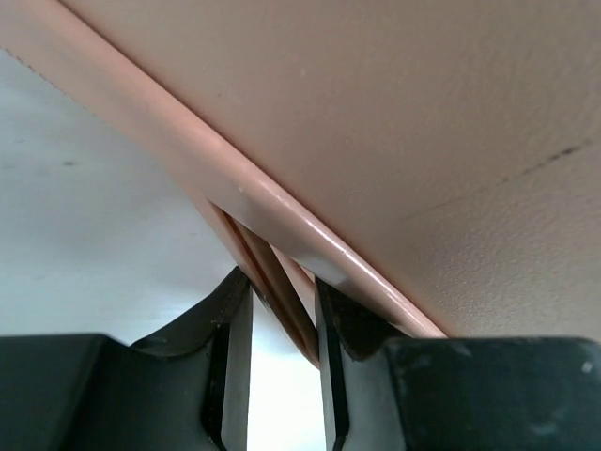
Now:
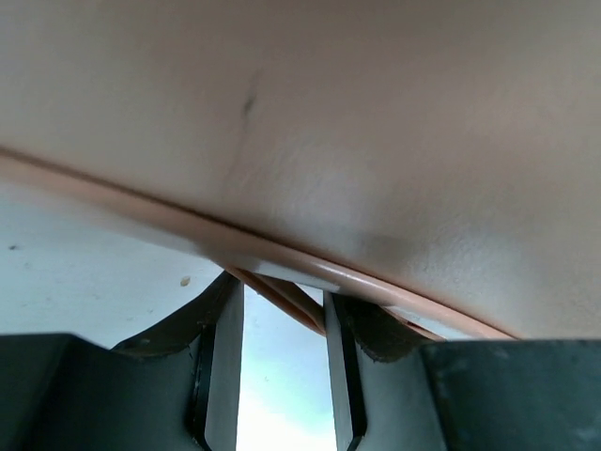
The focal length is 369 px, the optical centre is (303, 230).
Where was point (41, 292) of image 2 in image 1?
[91, 213]
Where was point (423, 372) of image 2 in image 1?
on the gripper
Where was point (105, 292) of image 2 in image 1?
[148, 217]
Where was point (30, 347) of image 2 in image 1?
on the gripper
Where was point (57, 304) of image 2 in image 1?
[106, 225]
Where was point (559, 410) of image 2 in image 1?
on the gripper
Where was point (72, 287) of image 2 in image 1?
[118, 209]
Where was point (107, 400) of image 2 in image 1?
on the gripper
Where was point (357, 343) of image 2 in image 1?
on the gripper
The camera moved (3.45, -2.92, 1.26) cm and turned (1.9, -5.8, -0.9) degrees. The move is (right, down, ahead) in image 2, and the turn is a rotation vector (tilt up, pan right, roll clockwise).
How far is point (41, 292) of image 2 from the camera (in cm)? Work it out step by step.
In image 1: (91, 213)
Lens distortion: small
Without the rotation = (91, 213) rotated by (-1.9, 5.8, 0.9) degrees = (138, 223)
Parallax in x = 138 - 41 = 97 px
Pixels from centre = 138 - 303 = -165 px
Depth = (focal length * move right - pixels from centre * move ahead) / parallax = (369 * 3.45 - (-165) * 1.26) / 97 = (1273.05 - (-207.9)) / 97 = 1480.95 / 97 = 15.3 cm
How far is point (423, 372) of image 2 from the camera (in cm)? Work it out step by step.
In image 1: it moves with the camera, so can't triangulate
Depth: about 3.9 cm
